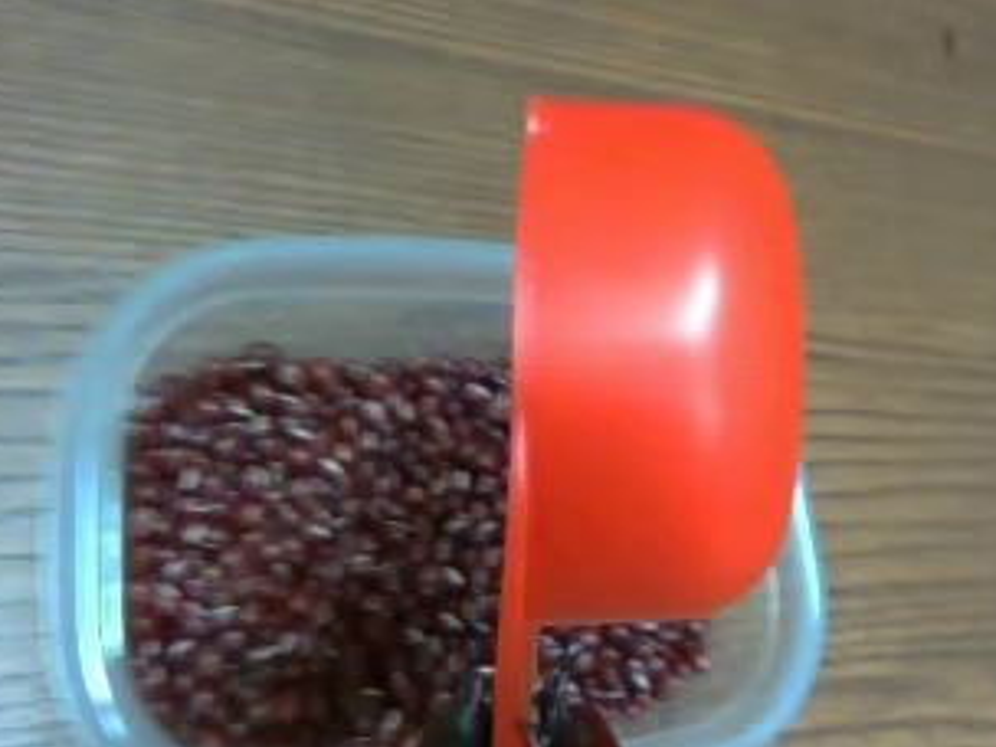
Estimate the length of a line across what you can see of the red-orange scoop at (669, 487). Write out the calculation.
Physical span ~ 2.7 cm
Edge pixels: (511, 480), (789, 493)
Span in the image = sqrt((789 - 511)**2 + (493 - 480)**2) = 278 px
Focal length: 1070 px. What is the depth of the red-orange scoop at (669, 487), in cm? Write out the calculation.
Depth = focal length * physical span / span in the image = 1070 * 2.7 / 278 = 10.4 cm
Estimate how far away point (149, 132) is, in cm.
29.4
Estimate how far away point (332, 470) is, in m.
0.247
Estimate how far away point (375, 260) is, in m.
0.224
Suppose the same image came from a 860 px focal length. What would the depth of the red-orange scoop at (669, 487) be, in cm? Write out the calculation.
Depth = focal length * physical span / span in the image = 860 * 2.7 / 278 = 8.4 cm
